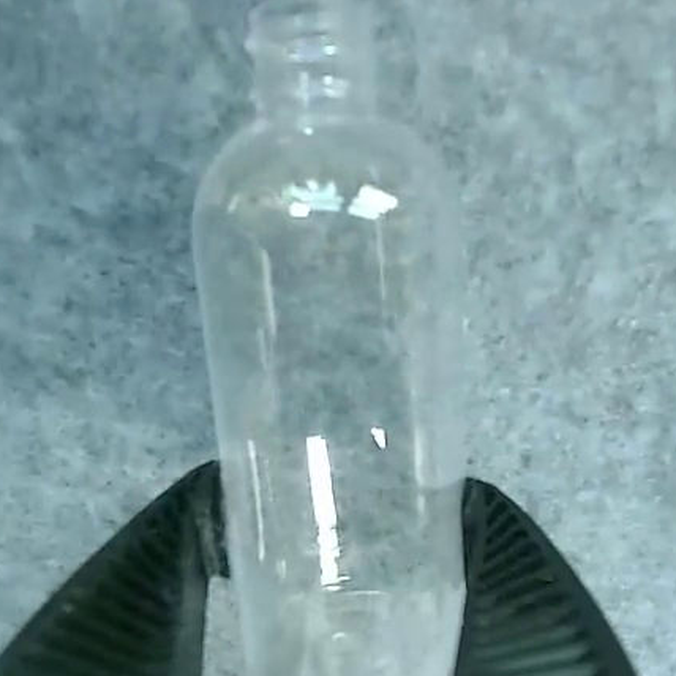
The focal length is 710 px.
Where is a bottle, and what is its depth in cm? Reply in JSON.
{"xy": [327, 245], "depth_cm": 11.9}
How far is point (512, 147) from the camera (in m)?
0.13
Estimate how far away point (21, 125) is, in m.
0.12
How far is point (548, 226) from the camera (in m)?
0.13
